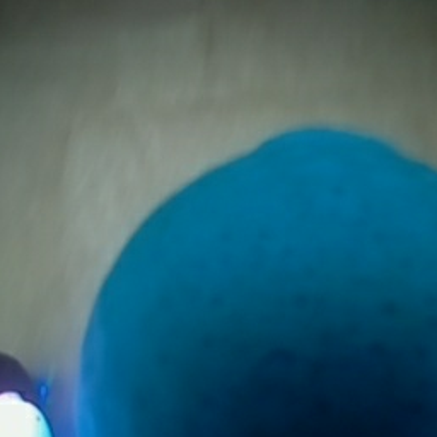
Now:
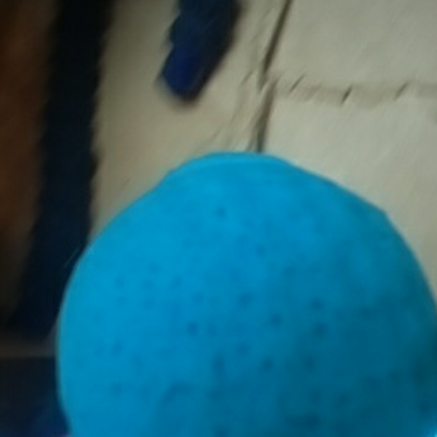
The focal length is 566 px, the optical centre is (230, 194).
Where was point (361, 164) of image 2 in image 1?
out of view
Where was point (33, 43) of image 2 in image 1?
out of view
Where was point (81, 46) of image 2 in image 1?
out of view
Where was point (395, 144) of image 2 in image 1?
out of view
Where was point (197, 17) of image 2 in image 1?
out of view
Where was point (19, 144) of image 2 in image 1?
out of view
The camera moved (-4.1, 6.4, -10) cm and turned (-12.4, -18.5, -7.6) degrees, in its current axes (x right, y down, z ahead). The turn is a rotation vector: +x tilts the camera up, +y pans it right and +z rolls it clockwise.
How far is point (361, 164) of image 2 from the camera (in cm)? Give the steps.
Same point in image 1: out of view, so can't triangulate
Estimated depth ≈ 16.5 cm
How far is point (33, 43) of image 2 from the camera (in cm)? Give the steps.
Same point in image 1: out of view, so can't triangulate
Estimated depth ≈ 19.9 cm
